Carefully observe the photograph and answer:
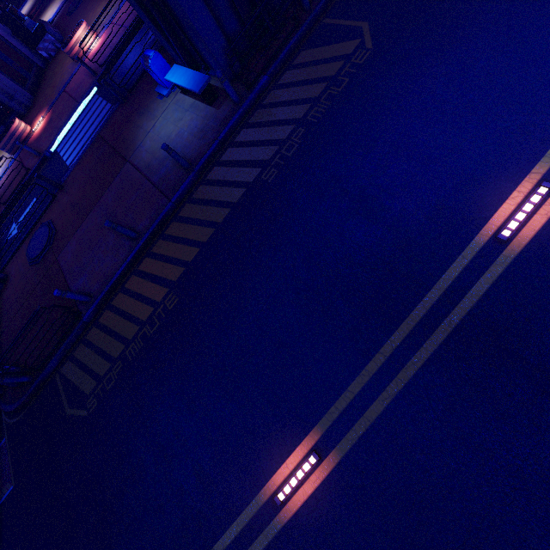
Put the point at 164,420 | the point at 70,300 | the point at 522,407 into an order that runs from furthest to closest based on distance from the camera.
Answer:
1. the point at 70,300
2. the point at 164,420
3. the point at 522,407

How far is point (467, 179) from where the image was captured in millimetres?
5316

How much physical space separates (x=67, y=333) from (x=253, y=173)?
8.28 metres

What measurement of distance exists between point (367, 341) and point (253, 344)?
2546 millimetres

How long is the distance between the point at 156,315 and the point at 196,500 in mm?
4581

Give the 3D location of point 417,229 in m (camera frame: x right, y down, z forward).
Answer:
(2.83, -0.91, 5.46)

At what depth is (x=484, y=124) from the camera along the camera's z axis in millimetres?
5469

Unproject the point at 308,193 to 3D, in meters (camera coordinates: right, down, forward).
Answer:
(0.83, -2.03, 6.89)

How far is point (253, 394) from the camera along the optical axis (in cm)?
600

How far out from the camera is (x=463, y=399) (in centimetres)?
439

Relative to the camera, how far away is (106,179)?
37.3ft

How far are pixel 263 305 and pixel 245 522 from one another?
425cm

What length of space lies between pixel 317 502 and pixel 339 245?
16.1 ft

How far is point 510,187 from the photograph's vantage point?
16.2 feet

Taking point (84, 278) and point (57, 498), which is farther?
point (84, 278)

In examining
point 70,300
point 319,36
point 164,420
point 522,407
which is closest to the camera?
point 522,407

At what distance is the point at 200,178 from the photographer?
8961 mm

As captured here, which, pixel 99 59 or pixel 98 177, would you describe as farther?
pixel 99 59

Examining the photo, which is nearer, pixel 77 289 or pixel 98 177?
pixel 77 289

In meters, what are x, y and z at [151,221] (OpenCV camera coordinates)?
(-4.10, -1.79, 9.15)

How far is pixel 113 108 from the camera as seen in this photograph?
42.8 ft

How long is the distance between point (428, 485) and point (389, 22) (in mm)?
10444

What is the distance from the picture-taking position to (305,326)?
5922 millimetres
